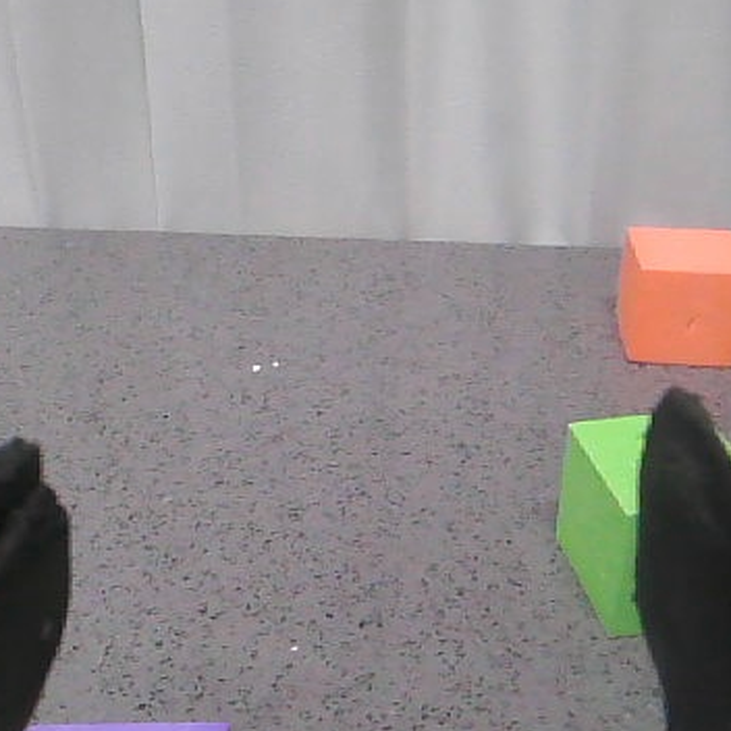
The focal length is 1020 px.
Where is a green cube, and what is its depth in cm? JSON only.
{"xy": [601, 480], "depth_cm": 39.8}
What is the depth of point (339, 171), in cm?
72.4
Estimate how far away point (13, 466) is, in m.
0.096
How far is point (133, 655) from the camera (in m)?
0.396
